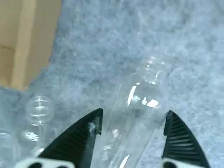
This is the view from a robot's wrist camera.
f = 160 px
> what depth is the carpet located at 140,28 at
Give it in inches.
Somewhere near 4.3 in.
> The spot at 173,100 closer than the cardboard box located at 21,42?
No.
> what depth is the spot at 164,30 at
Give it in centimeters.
Depth: 10.9 cm.
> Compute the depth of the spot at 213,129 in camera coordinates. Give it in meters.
Roughly 0.146 m.
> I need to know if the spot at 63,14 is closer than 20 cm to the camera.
Yes.
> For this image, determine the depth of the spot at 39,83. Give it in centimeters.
I'd estimate 13.3 cm.
